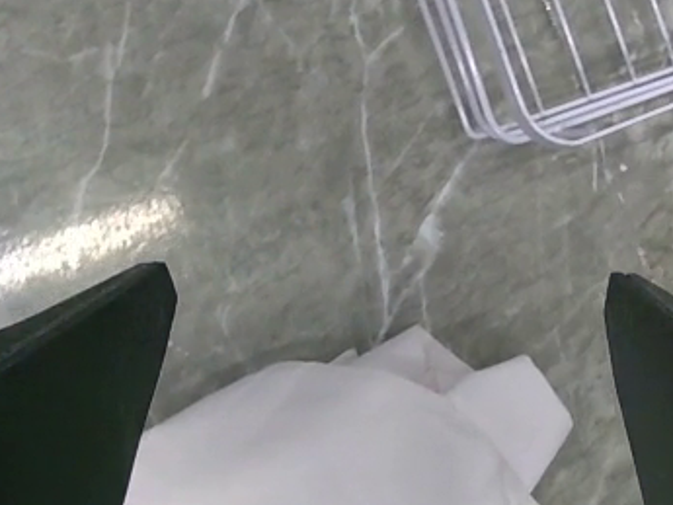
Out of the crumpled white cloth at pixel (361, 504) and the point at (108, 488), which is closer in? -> point at (108, 488)
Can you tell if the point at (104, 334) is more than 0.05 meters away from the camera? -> Yes
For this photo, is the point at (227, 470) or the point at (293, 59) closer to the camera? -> point at (227, 470)
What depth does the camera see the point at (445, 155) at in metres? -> 0.397
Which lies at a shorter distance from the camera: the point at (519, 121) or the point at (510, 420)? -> point at (519, 121)
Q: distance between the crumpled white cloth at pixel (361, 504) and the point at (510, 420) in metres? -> 0.074
